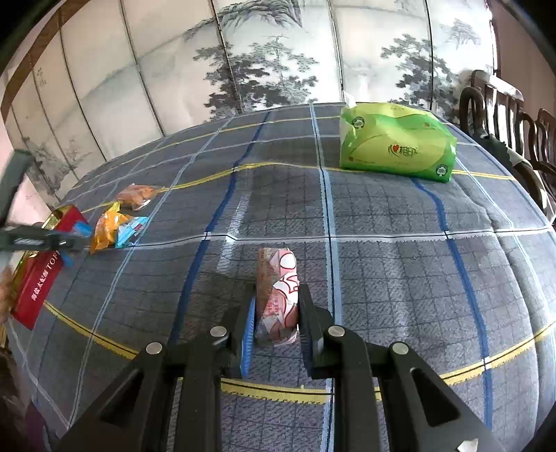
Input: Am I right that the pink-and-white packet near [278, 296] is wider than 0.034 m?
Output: No.
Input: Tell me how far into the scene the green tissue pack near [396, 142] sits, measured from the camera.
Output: About 0.177 m.
